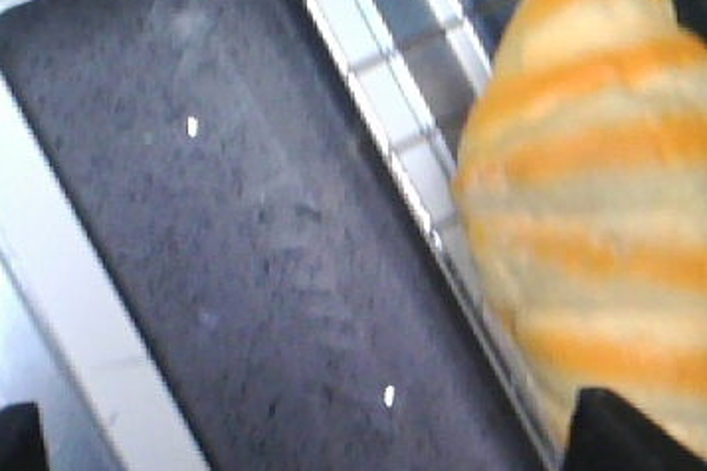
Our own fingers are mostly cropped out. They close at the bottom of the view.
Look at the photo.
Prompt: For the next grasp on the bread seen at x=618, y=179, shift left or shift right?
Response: For the bread seen at x=618, y=179, it's right.

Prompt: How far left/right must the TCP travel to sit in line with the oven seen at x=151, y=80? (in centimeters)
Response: Best guess: 5.1cm to the left.

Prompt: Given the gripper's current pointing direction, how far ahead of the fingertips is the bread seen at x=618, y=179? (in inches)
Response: About 4.2in along the axis.

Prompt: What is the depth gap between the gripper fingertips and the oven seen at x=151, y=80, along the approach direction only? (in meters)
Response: Something like 0.201m.

